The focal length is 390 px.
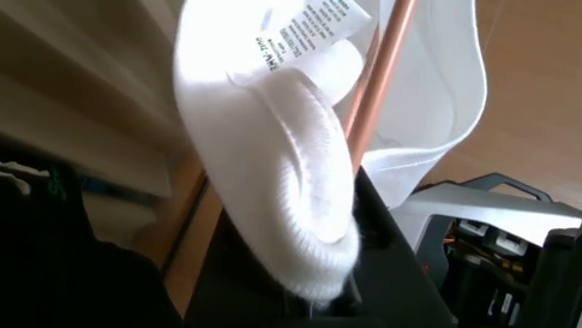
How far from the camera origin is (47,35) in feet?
1.948

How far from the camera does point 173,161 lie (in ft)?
4.316

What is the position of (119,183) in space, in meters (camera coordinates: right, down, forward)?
(-0.428, 0.048, 0.950)

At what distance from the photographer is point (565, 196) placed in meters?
1.216

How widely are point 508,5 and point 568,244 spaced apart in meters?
1.145

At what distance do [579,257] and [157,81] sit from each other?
2.983 feet

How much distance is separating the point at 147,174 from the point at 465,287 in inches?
35.58

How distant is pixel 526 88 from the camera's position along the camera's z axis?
1.290 meters

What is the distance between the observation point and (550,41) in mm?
1305

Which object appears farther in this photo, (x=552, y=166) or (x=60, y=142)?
(x=552, y=166)

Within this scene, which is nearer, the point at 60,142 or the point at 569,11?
the point at 60,142

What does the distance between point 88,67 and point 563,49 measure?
4.602ft

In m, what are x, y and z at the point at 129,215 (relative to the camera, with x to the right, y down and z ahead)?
(-0.469, 0.150, 1.107)

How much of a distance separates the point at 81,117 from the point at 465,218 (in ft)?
3.045

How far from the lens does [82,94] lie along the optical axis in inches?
29.45

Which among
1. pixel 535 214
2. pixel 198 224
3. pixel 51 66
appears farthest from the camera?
pixel 198 224

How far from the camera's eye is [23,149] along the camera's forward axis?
604mm

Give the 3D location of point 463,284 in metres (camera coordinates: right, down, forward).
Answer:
(0.433, 0.301, 1.017)

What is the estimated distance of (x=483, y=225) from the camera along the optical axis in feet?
3.328

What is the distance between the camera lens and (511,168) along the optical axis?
1250mm

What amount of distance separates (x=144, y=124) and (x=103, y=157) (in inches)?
6.92

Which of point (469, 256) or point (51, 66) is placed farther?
point (469, 256)

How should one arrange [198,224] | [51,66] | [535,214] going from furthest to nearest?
[198,224] > [535,214] > [51,66]
